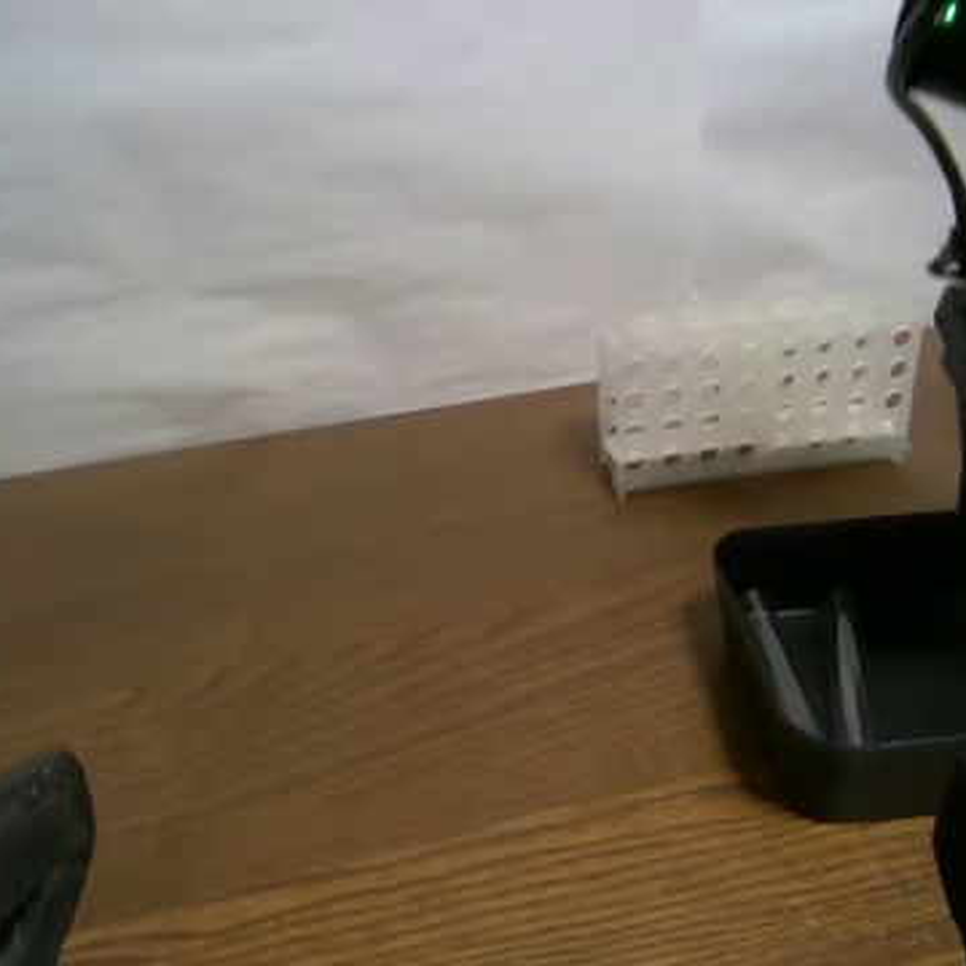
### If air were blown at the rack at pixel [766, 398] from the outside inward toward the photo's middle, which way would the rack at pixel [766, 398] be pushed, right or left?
left

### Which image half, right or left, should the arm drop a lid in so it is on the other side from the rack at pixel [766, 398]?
left

